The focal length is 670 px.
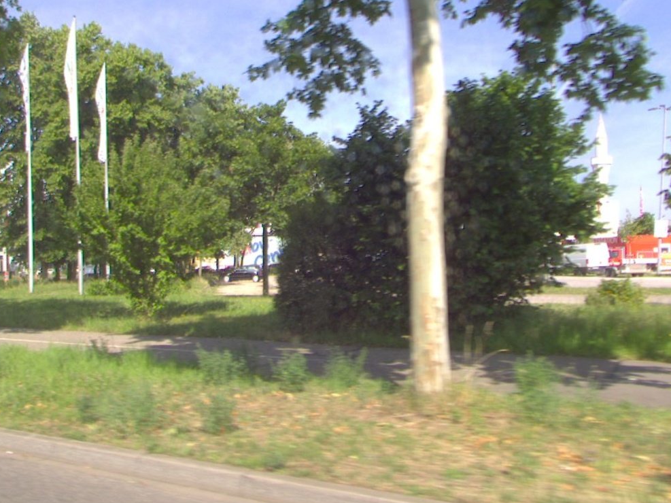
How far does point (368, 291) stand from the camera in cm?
1380

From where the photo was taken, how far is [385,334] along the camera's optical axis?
1359 cm

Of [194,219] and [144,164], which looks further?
[144,164]

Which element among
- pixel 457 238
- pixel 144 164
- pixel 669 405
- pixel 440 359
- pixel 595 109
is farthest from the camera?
pixel 144 164

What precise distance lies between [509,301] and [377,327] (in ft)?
8.67

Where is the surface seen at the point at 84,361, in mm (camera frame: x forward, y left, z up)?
(9237, 3598, -1512)

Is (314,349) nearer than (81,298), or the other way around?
(314,349)

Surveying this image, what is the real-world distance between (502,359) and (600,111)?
4090 millimetres

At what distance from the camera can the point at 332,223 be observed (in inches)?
577

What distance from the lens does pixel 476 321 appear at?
43.2 ft

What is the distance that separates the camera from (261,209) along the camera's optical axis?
75.5 feet

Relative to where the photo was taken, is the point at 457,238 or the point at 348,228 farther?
the point at 348,228

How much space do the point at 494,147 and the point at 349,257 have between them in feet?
12.9

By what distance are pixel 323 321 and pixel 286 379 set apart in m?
6.97

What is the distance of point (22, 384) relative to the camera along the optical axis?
285 inches

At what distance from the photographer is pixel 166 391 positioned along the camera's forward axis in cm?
754

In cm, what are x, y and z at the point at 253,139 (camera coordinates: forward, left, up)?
(2588, 320, 416)

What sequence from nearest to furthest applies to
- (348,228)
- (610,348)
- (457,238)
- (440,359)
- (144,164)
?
(440,359) < (610,348) < (457,238) < (348,228) < (144,164)

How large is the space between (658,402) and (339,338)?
6780mm

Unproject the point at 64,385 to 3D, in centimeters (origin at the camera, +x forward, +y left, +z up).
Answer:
(792, 335, -159)

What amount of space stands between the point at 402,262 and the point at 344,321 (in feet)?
7.22

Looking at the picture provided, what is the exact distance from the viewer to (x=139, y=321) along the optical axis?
16008 millimetres

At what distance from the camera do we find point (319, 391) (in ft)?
26.2
